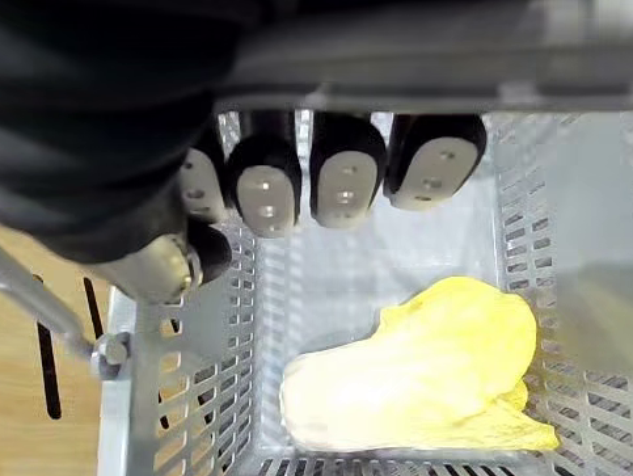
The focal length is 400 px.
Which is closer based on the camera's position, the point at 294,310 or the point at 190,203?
the point at 190,203

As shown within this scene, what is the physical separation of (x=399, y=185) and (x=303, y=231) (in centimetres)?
23.3

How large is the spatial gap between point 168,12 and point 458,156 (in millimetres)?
63

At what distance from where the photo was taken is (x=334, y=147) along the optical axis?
82 millimetres

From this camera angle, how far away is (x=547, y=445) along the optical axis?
256 millimetres

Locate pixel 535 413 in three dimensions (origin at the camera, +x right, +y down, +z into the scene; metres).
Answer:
(0.140, 0.114, 0.271)

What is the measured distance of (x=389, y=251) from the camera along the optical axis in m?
0.324

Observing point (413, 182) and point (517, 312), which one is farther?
point (517, 312)

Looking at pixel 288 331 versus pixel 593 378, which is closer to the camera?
pixel 593 378

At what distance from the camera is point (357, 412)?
11.01 inches

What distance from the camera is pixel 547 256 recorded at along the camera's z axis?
26.5 centimetres

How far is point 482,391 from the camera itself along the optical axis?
26.9 cm

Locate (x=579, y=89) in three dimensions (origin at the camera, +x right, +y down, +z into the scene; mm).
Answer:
(33, -19, 54)

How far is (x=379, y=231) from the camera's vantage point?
0.327 meters

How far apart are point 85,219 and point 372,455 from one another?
11.28 inches

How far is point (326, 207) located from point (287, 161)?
0.017 m

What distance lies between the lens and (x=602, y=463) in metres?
0.219

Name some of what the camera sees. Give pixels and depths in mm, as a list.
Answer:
- basket handle (455,45): 52 mm
